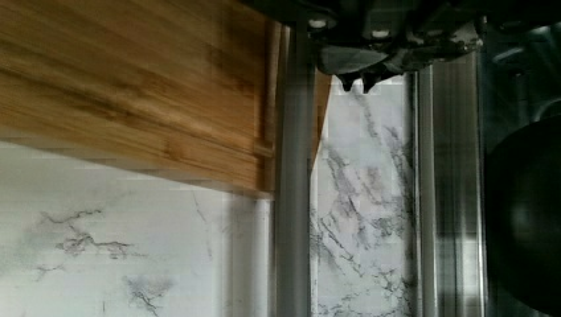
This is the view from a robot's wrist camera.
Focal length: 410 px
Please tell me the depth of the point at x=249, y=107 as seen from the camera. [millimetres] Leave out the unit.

178

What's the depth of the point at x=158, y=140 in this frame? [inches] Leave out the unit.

5.7

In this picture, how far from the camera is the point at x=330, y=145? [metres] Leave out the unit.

0.254

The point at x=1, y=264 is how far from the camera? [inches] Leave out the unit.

4.8

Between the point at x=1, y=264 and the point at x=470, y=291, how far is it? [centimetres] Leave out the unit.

28.0

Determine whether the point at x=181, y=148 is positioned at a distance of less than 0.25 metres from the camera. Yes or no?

yes

